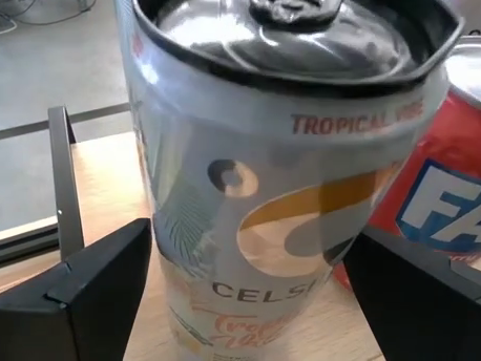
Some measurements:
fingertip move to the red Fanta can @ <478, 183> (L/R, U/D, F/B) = Right: 71 millimeters, then up: 17 millimeters, then forward: 1 millimeter.
